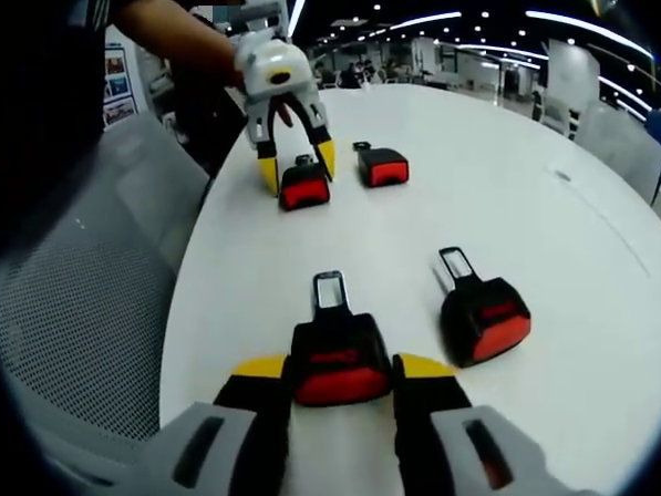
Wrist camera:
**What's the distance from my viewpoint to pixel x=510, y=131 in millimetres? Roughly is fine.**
455 millimeters

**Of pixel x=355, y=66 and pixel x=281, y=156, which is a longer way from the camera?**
Pixel x=355, y=66

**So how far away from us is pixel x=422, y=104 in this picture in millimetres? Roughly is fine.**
674 millimeters

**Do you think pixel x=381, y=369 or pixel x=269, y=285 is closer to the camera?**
Pixel x=381, y=369

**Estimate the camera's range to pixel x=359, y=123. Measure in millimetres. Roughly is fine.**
499 millimeters

